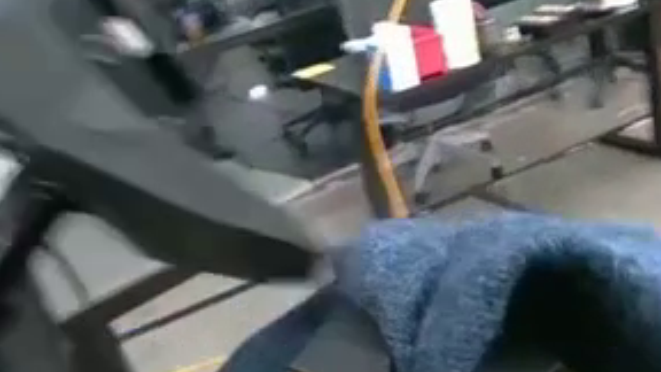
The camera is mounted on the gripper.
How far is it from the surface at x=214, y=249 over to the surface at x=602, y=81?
4.123 m.
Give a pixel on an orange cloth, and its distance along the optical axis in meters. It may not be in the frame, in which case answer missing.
missing
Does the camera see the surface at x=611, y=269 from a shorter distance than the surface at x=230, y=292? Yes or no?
Yes.
